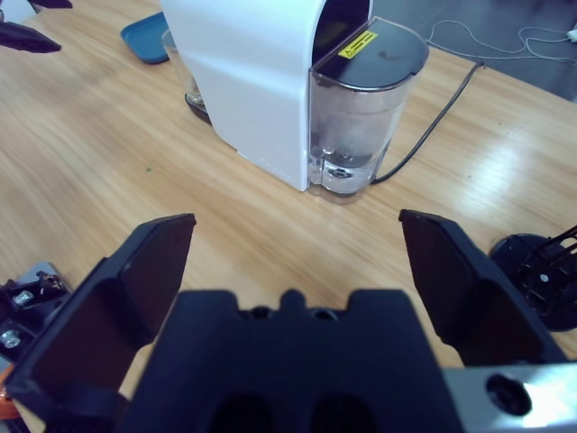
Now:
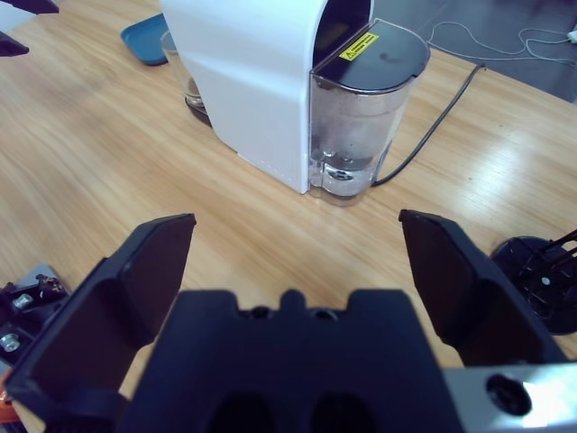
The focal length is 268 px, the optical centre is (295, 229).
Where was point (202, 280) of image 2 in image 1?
[203, 278]
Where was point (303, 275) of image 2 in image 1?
[303, 272]
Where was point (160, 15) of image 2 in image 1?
[161, 14]
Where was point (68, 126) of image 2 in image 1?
[68, 125]
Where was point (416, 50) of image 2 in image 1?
[414, 48]
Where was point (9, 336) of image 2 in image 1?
[10, 333]
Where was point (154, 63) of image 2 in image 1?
[154, 61]
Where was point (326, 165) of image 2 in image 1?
[326, 162]
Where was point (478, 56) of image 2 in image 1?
[477, 55]
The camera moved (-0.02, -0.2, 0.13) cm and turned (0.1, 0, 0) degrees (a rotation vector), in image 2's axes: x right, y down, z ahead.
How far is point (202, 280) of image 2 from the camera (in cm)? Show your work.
Match in image 1: (203, 278)
Lens distortion: small
Corrected for the turn = (203, 278) rotated by (-0.1, 0, 0) degrees = (203, 278)
Parallax in y = 278 - 280 = -2 px, too small to triangulate
Depth ~ 30.9 cm
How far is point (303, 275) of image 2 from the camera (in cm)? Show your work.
Match in image 1: (303, 272)
Lens distortion: small
Corrected for the turn = (303, 272) rotated by (-0.1, 0, 0) degrees = (303, 272)
Parallax in y = 272 - 275 = -3 px, too small to triangulate
Depth ~ 30.8 cm
